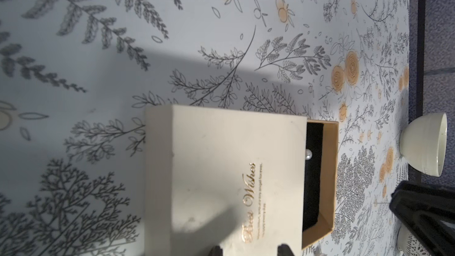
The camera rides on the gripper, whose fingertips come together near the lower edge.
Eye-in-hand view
### For alignment with the flowery table cloth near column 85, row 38, would you move the gripper left or right?
Left

### Horizontal and vertical move so the jaws point at the cream jewelry box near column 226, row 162?
Left: 0.009 m, then up: 0.035 m

### How far should the end effector advance along its axis to be level with the flowery table cloth?
0.034 m

### Ignoring left-right and up-down, how far ahead of the fingers along the gripper's axis is the cream jewelry box?
0.018 m

